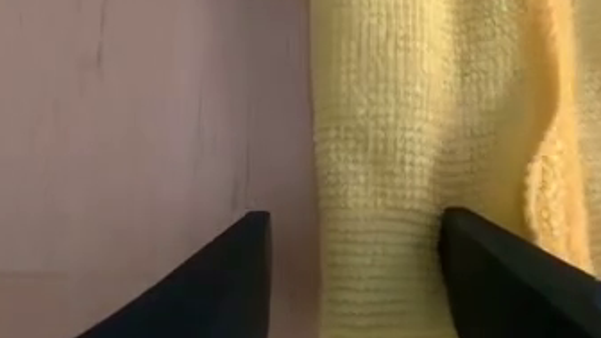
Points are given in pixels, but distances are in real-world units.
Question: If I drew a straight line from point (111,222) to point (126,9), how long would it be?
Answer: 0.045 meters

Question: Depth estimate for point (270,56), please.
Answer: 0.120 meters

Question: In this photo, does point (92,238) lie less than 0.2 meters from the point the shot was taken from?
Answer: yes

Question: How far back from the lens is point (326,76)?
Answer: 0.114 meters

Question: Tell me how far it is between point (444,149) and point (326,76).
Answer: 0.027 meters

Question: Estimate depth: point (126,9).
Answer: 0.121 meters

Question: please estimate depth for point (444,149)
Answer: 0.112 meters

